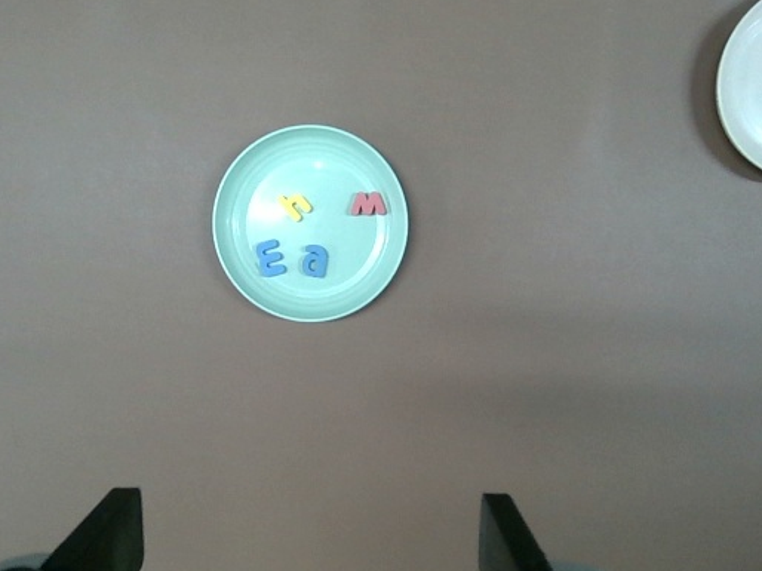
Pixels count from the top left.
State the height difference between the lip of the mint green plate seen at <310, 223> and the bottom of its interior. 1.9 centimetres
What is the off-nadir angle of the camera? 6°
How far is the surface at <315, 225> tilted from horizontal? 1°
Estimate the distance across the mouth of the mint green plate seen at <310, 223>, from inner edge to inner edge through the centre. 18.7 centimetres
